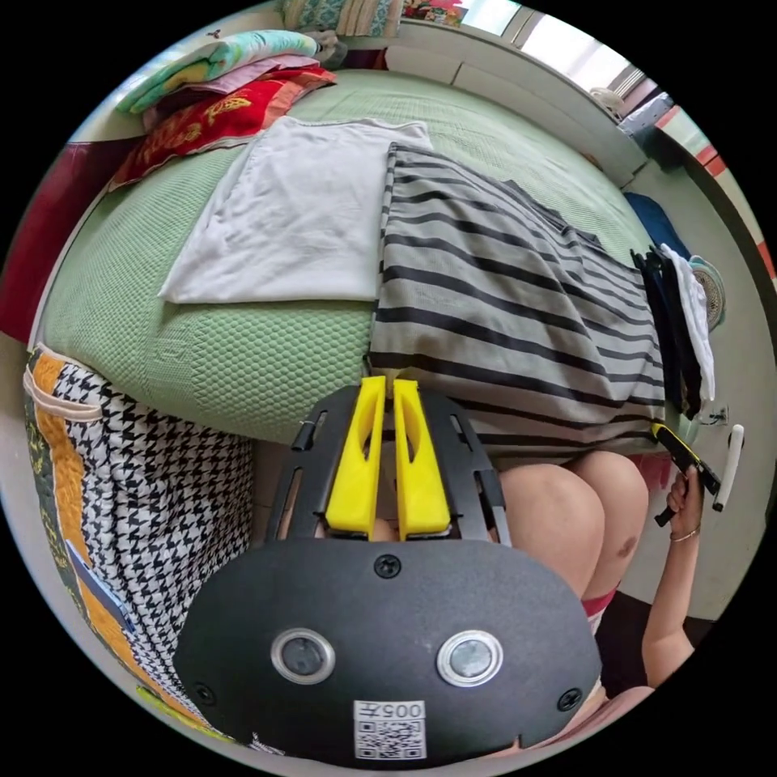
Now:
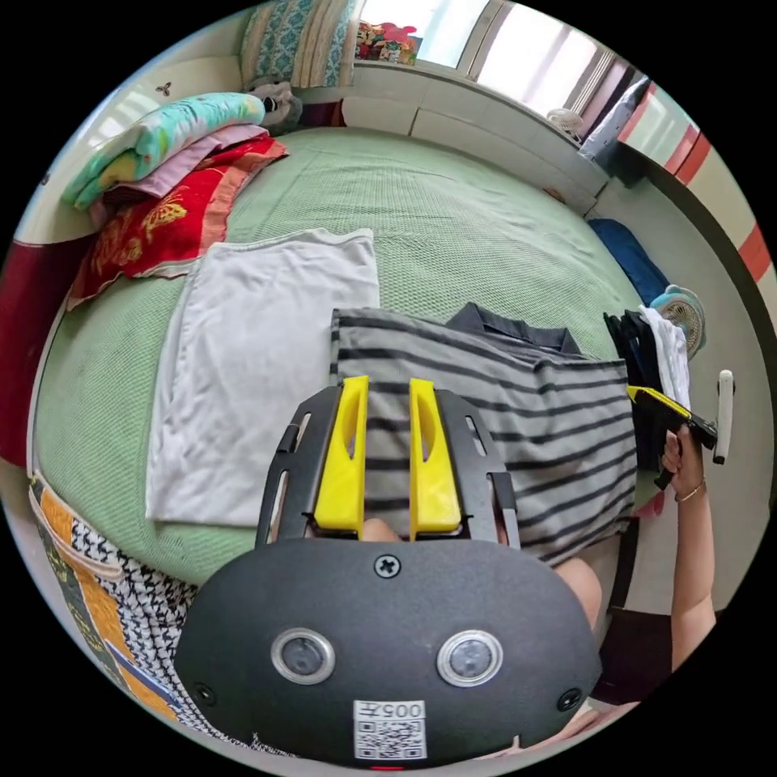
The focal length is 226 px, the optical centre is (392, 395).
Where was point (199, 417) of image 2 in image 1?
[253, 211]
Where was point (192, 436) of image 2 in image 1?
[240, 225]
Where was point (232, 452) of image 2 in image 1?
[282, 234]
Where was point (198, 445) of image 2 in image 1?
[246, 231]
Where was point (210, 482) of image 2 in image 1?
[247, 262]
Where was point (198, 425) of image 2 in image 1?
[250, 217]
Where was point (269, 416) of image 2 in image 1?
[329, 206]
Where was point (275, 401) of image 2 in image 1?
[336, 197]
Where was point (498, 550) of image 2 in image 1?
on the gripper
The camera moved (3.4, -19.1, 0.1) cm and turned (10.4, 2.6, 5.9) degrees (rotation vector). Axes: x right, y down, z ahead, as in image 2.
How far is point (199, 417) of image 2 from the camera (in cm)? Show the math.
Same point in image 1: (253, 211)
Lens distortion: too large to triangulate
Estimated depth ≈ 21.1 cm
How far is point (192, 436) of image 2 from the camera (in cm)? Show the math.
Same point in image 1: (240, 225)
Lens distortion: too large to triangulate
Estimated depth ≈ 20.4 cm
